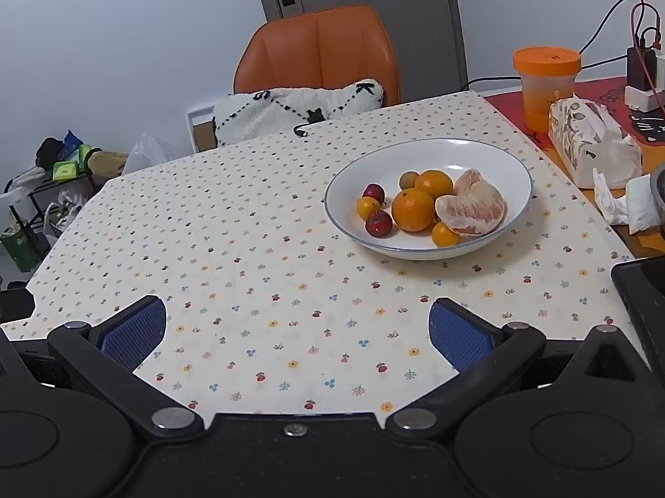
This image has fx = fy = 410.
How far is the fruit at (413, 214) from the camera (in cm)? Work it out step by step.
Actual size ≈ 3.9 cm
Edges: (413, 188), (413, 231)
Apparent size = 231 − 188 = 43 px
Depth = focal length × actual size ÷ apparent size = 410 × 3.9 ÷ 43 = 37.2 cm
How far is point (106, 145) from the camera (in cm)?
196.4
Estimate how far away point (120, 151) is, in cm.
197.8
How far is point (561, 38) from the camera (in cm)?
96.6
